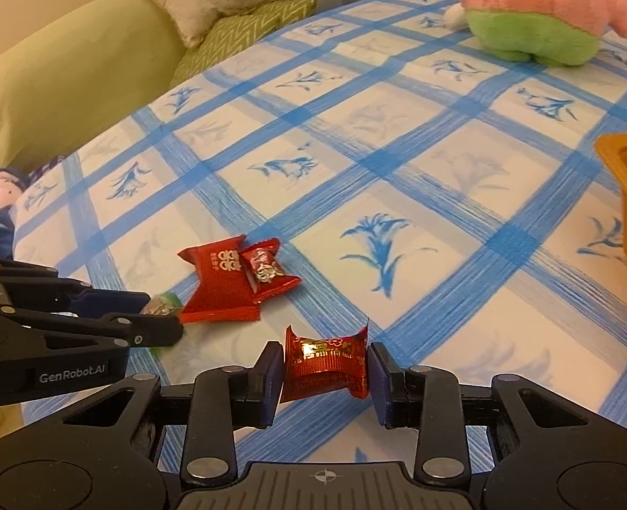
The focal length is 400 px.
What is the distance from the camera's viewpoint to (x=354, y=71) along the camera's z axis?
409mm

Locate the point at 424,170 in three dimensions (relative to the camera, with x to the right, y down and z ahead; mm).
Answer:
(81, -62, 284)

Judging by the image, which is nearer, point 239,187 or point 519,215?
point 519,215

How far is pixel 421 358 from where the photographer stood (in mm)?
195

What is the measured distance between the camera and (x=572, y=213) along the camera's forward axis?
229 millimetres

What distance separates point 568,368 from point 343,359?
12.5 centimetres

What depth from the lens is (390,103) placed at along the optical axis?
1.160 feet

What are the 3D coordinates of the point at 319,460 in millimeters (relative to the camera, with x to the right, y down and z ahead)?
(2, 96, 172)

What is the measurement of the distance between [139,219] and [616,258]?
358mm

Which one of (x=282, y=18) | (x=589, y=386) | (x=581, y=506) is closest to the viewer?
(x=581, y=506)

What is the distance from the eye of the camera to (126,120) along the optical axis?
18.29 inches

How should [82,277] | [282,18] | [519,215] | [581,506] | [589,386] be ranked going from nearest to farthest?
[581,506] → [589,386] → [519,215] → [82,277] → [282,18]

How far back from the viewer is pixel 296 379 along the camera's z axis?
0.14 metres

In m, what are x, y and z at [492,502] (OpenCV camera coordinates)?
(0.026, 0.036, 0.046)

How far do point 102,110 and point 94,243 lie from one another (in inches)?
38.63

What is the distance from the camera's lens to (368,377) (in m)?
0.13

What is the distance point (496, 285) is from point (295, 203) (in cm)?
15.0

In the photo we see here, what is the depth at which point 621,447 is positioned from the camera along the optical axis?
5.1 centimetres

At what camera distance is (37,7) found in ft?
3.06

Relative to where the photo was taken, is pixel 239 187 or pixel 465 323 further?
pixel 239 187

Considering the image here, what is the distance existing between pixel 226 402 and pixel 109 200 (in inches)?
13.21

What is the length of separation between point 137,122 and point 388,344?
416 millimetres
